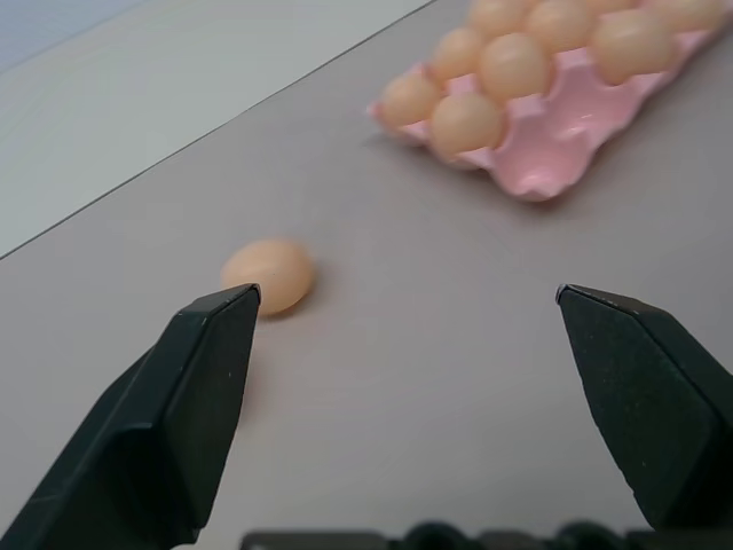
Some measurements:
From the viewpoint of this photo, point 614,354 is 8 centimeters away.
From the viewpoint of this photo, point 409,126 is 27 centimeters away.
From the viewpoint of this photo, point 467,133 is 24 centimeters away.
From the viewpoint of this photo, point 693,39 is 25 centimeters away.
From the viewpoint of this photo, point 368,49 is 38 centimeters away.
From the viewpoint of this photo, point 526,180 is 24 centimeters away.
